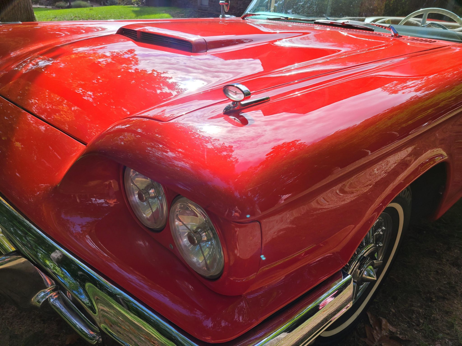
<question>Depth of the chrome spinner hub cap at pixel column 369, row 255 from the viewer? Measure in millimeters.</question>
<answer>1682 millimeters, roughly.</answer>
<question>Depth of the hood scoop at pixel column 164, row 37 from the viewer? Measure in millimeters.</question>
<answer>1986 millimeters, roughly.</answer>
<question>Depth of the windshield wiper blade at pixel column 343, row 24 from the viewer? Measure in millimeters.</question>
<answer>2197 millimeters, roughly.</answer>
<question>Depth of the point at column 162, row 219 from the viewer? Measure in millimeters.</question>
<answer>1367 millimeters, roughly.</answer>
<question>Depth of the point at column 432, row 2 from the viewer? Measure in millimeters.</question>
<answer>2120 millimeters, roughly.</answer>
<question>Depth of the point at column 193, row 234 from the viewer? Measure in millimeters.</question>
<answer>1259 millimeters, roughly.</answer>
